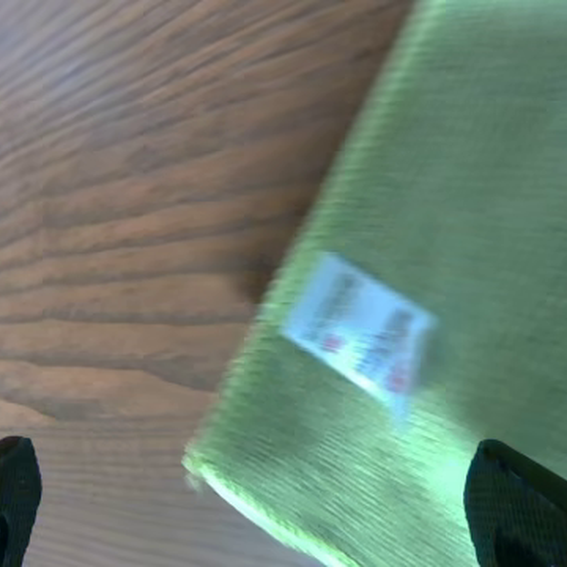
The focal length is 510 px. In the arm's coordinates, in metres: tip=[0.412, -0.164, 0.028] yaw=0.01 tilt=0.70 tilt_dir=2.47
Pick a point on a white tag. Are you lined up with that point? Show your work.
White tag: pixel (359, 328)
Where the gripper would land, going straight down: (309, 427)
Error right in the image ≈ 0.010 m
Error up in the image ≈ 0.024 m
Image right, in the arm's axes = (cos(yaw), sin(yaw)) = (cos(0.01), sin(0.01)) = (1.000, 0.010)
Image up, in the arm's axes = (-sin(yaw), cos(yaw)) = (-0.010, 1.000)
Move = error right × image right + error up × image up = 0.010 × (1.000, 0.010) + 0.024 × (-0.010, 1.000) = (0.010, 0.024) m
Target = tip + move = (0.412, -0.164) + (0.010, 0.024) = (0.422, -0.140) m
Distance to move = √(0.010² + 0.024²) = 0.026 m
Lined up (within 0.02 m)? 0.026 ≥ 0.02, so no
